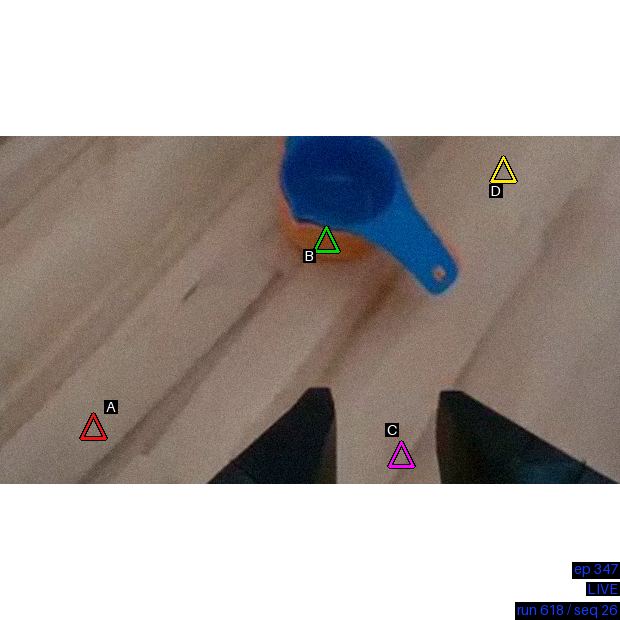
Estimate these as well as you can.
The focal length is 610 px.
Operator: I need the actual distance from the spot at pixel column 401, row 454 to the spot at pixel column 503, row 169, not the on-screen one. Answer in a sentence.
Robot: distance from the spot at pixel column 401, row 454 to the spot at pixel column 503, row 169 is roughly 24.8 centimetres
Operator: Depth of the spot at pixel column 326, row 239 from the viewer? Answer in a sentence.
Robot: The z-distance from the camera to the spot at pixel column 326, row 239 is 42.2 centimetres.
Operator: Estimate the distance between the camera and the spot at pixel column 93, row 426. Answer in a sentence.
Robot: The distance between the lens and the spot at pixel column 93, row 426 is 39.3 centimetres.
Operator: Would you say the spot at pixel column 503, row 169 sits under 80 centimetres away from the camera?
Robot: yes
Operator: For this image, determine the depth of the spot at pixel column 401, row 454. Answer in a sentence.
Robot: In camera coordinates, the spot at pixel column 401, row 454 has a depth of 39.9 centimetres.
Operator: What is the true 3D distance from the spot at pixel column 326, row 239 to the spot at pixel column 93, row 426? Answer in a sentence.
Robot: The segment joining the spot at pixel column 326, row 239 and the spot at pixel column 93, row 426 has a length of 19.5 centimetres.
